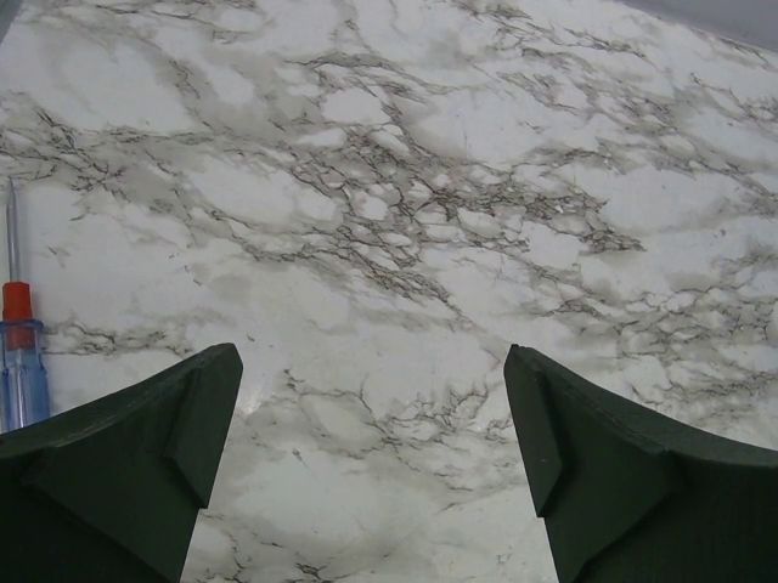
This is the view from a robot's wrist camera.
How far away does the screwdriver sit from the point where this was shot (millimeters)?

approx. 271 mm

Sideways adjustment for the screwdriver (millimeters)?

left by 205 mm

